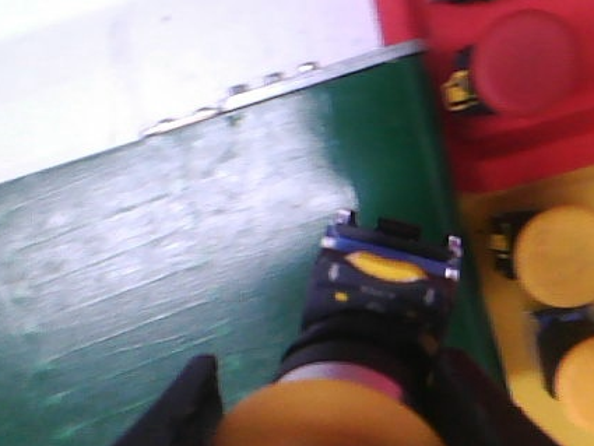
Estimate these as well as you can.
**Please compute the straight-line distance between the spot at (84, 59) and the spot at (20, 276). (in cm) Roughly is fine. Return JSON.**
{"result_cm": 12}

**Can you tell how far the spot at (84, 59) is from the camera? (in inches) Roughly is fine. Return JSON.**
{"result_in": 13}

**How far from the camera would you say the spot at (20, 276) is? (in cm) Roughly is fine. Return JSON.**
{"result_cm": 27}

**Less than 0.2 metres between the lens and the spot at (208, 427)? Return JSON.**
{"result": true}

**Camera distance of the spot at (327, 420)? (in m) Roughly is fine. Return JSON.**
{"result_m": 0.09}

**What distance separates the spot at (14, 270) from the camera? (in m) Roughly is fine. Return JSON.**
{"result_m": 0.27}

